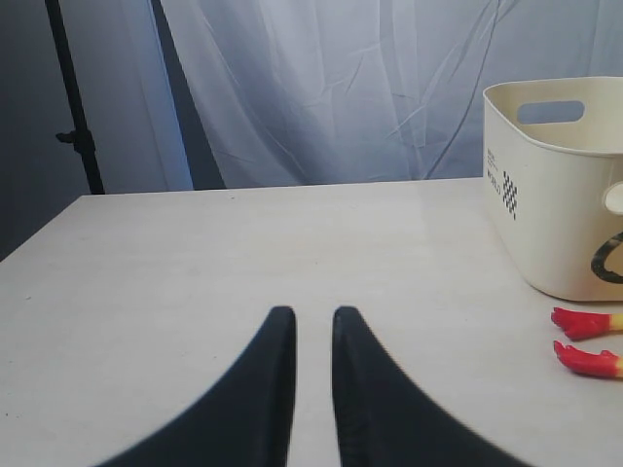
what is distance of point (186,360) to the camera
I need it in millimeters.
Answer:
399 mm
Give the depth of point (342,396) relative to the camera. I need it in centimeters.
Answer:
9.6 cm
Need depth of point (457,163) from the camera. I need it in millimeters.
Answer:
818 mm
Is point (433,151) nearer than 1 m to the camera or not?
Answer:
Yes
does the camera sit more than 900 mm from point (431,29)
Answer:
No
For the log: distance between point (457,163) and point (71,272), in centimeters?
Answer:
60.5 cm
